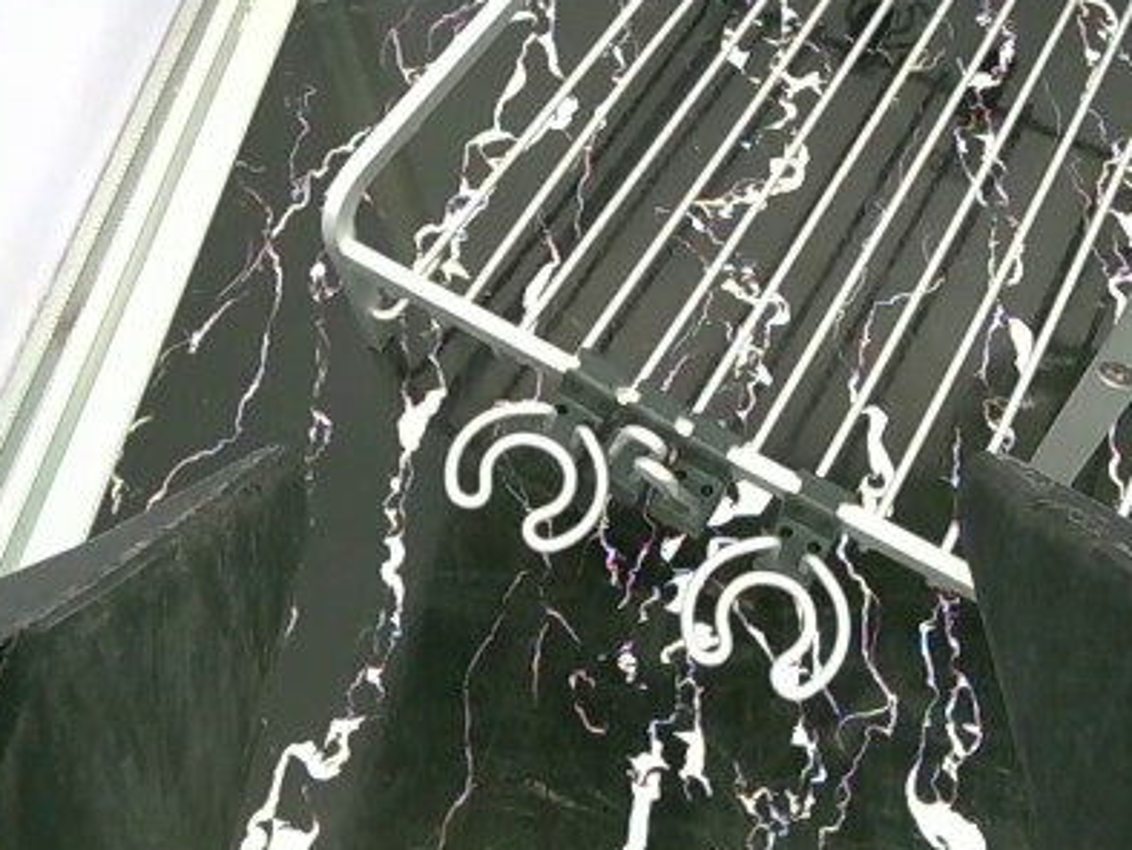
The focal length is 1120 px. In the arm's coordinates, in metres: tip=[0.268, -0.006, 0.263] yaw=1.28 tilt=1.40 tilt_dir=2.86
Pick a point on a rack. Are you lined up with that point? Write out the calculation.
Rack: pixel (846, 222)
Spot straight below the gripper: (655, 791)
Offset right in the picture ≈ 0.079 m
Offset up in the picture ≈ 0.229 m
Picture right, in the arm's axes = (cos(yaw), sin(yaw)) = (cos(1.28), sin(1.28)) = (0.287, 0.958)
Picture up, in the arm's axes = (-sin(yaw), cos(yaw)) = (-0.958, 0.287)
Move = offset right × picture right + offset up × picture up = 0.079 × (0.287, 0.958) + 0.229 × (-0.958, 0.287) = (-0.197, 0.141) m
Target = tip + move = (0.268, -0.006) + (-0.197, 0.141) = (0.071, 0.135) m
Distance to move = √((-0.197)² + 0.141²) = 0.242 m
Lined up (within 0.02 m)? 0.242 ≥ 0.02, so no
